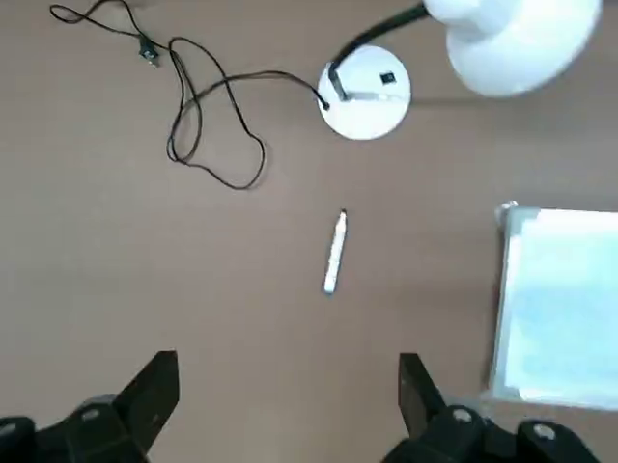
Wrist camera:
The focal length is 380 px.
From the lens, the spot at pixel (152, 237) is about 62.7 cm away.
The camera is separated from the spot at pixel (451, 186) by 56.9 cm.
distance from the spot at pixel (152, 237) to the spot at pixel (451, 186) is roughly 49.0 cm
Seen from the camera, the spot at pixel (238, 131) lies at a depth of 59.8 cm.
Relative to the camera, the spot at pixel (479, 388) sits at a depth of 58.7 cm.
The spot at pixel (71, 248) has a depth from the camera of 64.4 cm.
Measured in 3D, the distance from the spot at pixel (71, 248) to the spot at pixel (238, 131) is 35.5 cm.
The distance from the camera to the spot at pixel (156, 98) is 60.8 cm.
